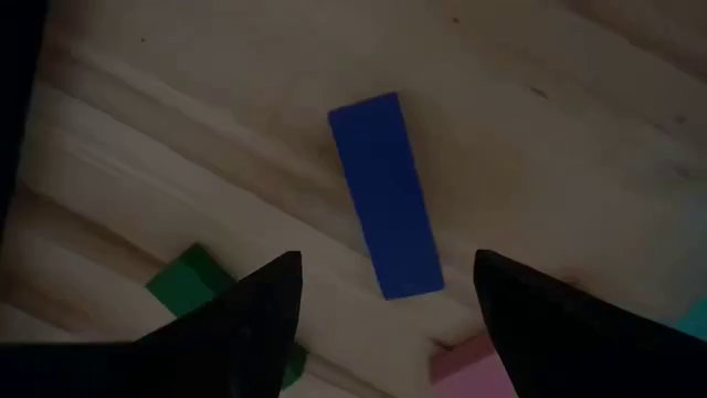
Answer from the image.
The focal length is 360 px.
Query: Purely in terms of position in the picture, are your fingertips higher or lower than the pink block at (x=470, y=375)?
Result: Higher
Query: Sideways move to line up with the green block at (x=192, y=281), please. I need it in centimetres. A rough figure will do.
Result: Left: 8 cm
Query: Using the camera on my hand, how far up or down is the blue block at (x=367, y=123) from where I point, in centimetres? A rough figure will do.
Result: Up: 4 cm
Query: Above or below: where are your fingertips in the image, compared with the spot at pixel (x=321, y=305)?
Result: Above
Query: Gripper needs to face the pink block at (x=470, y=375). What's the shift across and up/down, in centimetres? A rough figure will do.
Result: Right: 4 cm and down: 6 cm
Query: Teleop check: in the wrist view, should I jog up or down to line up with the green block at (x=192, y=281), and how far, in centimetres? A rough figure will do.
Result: Down: 2 cm
